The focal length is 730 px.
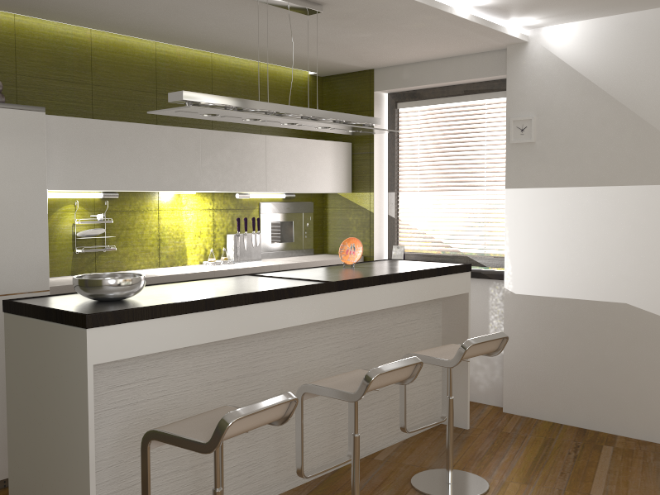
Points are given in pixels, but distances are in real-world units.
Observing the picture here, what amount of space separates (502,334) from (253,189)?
2298 mm

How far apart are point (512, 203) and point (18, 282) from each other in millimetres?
3358

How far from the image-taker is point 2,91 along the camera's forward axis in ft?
14.0

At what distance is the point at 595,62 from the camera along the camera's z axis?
4.91m

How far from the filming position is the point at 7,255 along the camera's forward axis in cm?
386

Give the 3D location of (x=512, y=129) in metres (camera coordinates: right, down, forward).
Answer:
(1.30, -0.84, 5.28)

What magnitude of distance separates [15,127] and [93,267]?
121 centimetres

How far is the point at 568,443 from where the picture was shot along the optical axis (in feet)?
15.7

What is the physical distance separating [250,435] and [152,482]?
612 millimetres

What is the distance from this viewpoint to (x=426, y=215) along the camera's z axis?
6.16 meters

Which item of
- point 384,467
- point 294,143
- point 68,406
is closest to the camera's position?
point 68,406

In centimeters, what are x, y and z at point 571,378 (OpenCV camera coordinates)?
(166, 90, 513)

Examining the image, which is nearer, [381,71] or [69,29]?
[69,29]

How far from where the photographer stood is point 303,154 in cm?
587

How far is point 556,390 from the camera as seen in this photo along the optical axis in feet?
17.1

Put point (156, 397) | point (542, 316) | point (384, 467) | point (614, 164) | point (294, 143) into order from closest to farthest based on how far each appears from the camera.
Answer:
point (156, 397)
point (384, 467)
point (614, 164)
point (542, 316)
point (294, 143)

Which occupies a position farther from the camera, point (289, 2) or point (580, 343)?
point (580, 343)

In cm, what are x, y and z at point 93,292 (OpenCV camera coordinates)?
(-100, 19, 304)

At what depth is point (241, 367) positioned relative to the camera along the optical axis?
3.65m

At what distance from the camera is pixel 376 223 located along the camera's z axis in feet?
20.6

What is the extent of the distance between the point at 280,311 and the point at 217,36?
2245 millimetres

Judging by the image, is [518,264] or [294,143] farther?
[294,143]

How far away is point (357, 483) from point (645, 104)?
10.0ft
